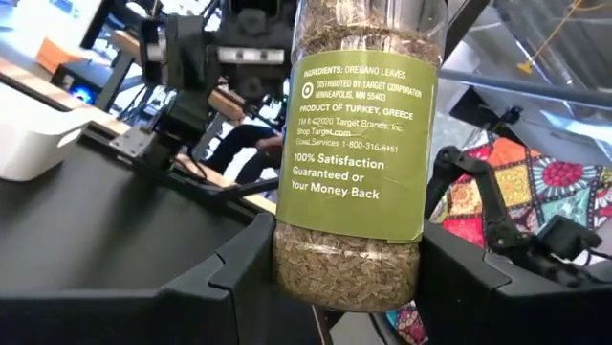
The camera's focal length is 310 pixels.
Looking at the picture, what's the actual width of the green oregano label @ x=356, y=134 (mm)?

I'd say 41 mm.

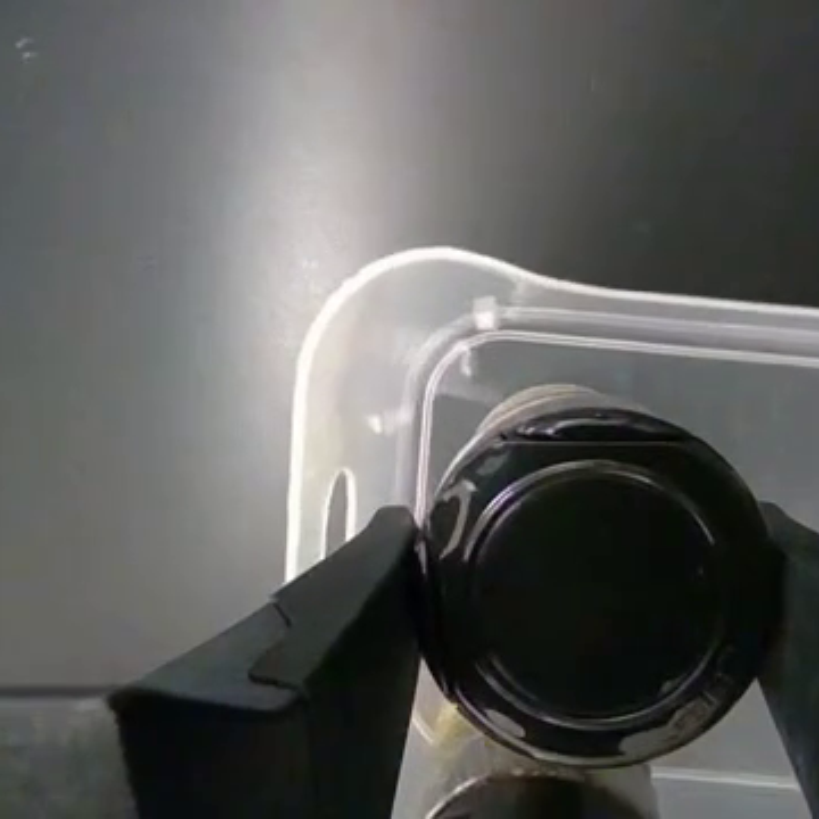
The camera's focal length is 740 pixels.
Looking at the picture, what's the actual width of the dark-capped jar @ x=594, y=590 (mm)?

I'd say 46 mm.

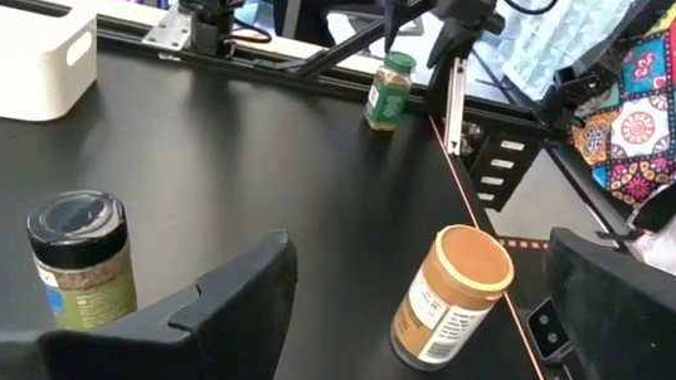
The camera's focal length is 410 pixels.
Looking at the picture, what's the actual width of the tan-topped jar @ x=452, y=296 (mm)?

I'd say 56 mm.

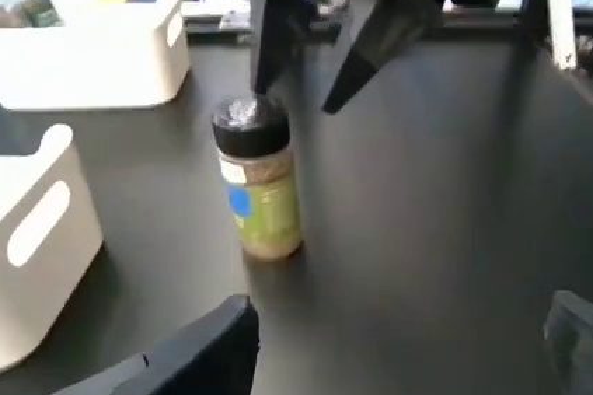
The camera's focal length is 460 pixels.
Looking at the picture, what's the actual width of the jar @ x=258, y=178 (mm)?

I'd say 42 mm.

